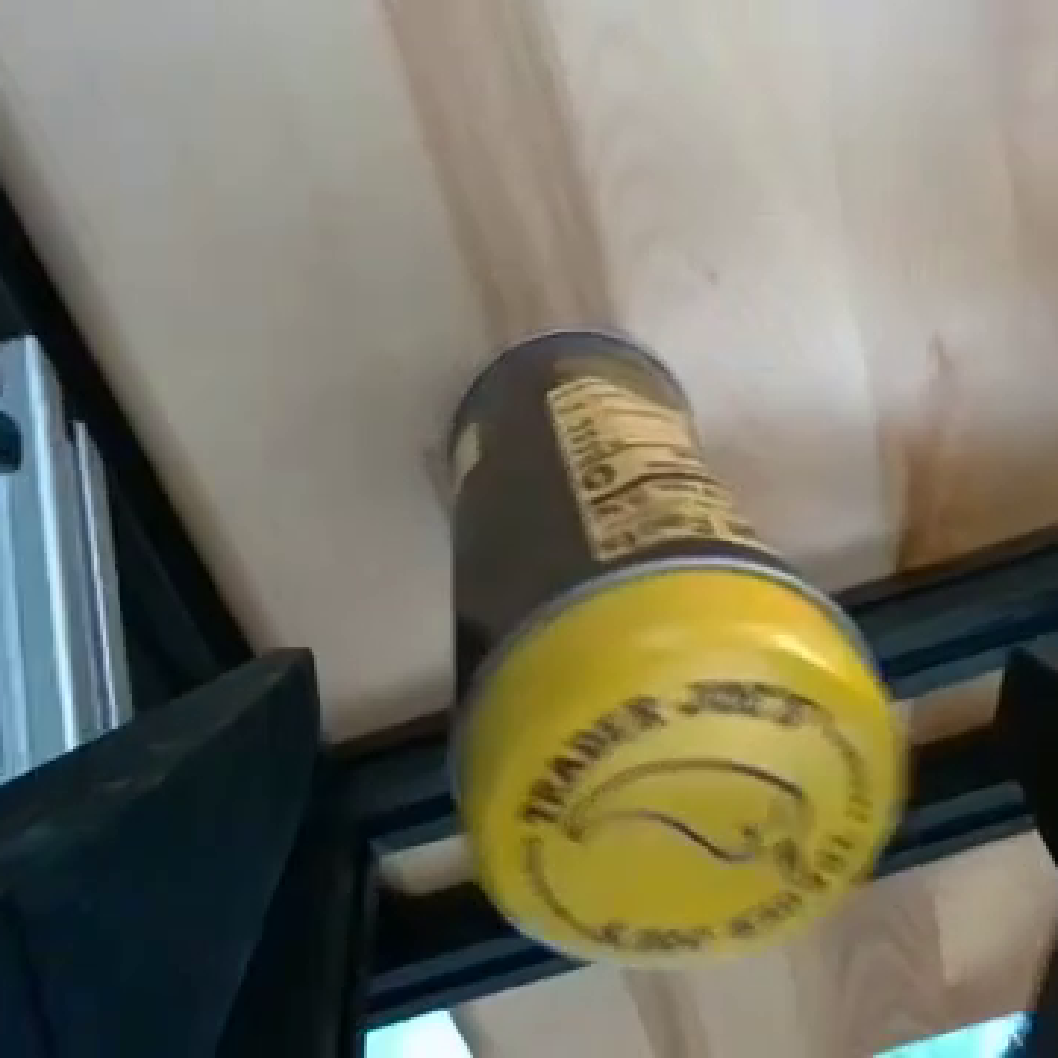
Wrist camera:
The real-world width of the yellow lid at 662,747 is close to 5 cm.
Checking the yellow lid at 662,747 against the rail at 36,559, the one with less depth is the yellow lid.
